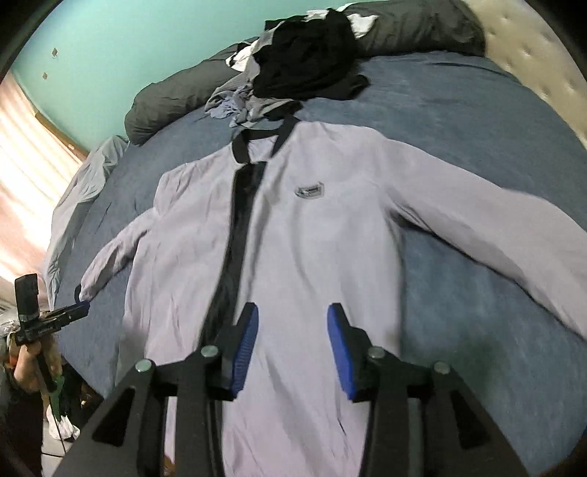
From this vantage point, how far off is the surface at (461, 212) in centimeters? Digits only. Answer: 20.1
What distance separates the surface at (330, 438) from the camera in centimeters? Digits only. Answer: 16.5
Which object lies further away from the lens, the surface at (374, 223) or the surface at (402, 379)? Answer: surface at (374, 223)
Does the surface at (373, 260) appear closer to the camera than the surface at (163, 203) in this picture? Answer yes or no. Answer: Yes
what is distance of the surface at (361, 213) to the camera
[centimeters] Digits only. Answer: 26.9
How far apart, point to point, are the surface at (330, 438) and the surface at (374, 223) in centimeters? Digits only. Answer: 24.6
